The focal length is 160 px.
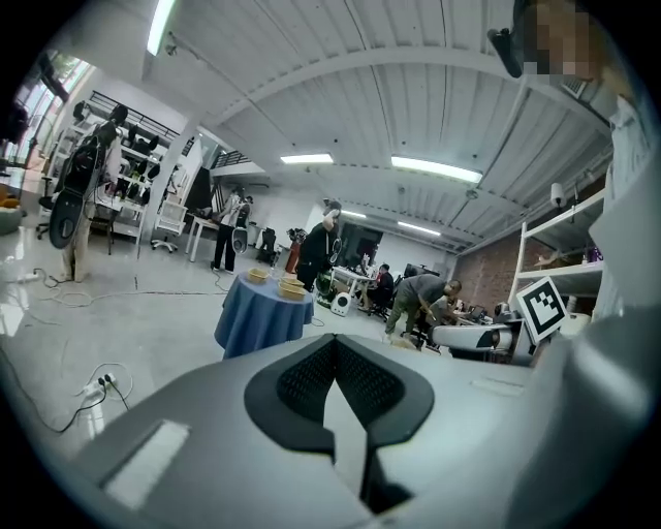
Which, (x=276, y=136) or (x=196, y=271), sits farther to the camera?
(x=276, y=136)

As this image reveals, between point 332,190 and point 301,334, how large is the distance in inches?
183.08

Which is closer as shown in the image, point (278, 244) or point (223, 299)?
point (223, 299)

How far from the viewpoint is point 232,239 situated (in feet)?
8.329

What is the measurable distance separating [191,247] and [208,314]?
8.722 ft

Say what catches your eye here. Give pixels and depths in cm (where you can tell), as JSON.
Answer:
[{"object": "table", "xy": [253, 315], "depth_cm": 75.5}, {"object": "containers", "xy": [291, 290]}]

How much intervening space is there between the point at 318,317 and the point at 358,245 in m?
4.098

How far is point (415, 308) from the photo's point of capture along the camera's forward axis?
2.322 m

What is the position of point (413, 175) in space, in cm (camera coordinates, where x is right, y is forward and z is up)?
(148.0, 249.7, 160.3)

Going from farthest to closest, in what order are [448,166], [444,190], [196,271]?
1. [444,190]
2. [196,271]
3. [448,166]

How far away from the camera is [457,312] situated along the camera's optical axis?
8.256ft

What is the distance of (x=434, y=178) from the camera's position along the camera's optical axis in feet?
7.572

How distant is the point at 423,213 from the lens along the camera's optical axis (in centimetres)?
385.6

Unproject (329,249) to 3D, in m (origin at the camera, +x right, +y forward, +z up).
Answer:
(-0.048, 2.014, 0.155)

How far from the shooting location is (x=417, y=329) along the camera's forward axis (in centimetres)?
279.8

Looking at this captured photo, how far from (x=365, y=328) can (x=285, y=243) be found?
3.707m

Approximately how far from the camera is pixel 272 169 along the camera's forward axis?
4058 mm

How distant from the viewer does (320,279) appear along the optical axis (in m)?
2.149
